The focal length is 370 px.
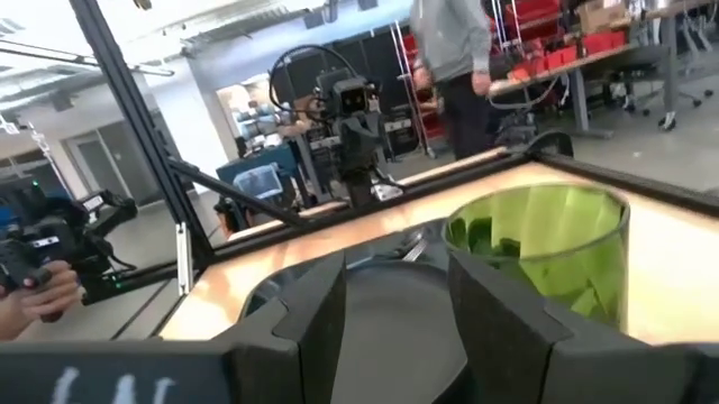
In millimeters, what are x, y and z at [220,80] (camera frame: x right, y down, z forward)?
(-1500, -1312, 3889)

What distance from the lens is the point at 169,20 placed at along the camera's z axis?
3.32 meters

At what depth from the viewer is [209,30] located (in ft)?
11.99

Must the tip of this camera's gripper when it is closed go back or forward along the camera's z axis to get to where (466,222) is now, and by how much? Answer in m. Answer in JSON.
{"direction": "forward", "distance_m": 0.098}

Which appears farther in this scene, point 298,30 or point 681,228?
point 298,30

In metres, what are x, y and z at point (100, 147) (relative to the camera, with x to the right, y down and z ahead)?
(-2.835, -0.596, 3.927)

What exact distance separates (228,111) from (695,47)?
406.9 cm

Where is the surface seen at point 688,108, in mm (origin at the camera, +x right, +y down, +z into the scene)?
(2424, -694, 2658)

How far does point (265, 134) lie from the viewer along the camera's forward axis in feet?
7.32

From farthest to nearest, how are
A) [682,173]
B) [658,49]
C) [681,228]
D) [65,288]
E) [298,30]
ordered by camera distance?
[298,30] → [658,49] → [682,173] → [65,288] → [681,228]

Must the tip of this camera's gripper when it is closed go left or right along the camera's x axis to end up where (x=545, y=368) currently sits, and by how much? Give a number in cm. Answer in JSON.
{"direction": "right", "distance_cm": 2.0}

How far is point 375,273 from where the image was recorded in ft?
1.43

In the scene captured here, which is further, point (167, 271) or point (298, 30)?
point (298, 30)

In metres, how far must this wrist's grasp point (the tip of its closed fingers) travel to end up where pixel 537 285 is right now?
0.07

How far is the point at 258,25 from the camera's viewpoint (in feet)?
12.16

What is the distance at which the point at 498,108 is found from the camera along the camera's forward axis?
266.0 centimetres

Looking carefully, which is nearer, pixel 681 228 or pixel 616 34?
pixel 681 228

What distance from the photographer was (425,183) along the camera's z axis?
0.72m

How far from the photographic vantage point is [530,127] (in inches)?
112.19

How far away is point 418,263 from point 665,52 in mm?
2952

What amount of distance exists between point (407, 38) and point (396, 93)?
1.542 feet

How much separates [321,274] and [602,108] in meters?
3.73

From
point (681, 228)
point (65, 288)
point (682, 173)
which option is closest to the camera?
point (681, 228)

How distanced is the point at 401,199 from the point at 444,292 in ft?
1.08

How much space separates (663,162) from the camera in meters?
2.00

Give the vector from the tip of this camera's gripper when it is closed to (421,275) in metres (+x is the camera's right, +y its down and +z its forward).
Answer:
(0.059, 0.064, 0.300)

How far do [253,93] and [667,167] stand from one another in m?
3.53
